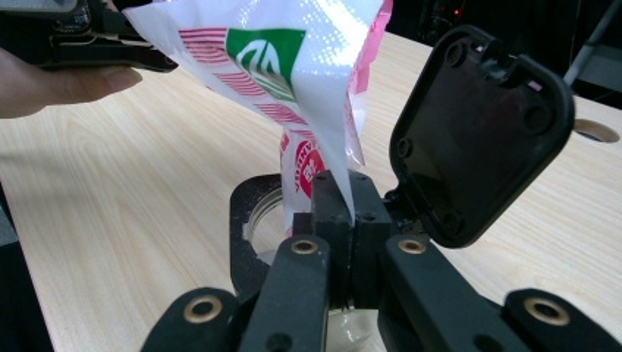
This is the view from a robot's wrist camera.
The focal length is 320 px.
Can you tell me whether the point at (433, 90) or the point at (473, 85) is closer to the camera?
point at (473, 85)
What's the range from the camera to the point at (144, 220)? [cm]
25.1
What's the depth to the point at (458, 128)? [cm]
12.8
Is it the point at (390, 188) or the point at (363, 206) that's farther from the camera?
point at (390, 188)
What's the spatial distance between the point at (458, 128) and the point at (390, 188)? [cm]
16.3
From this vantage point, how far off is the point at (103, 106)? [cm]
37.5
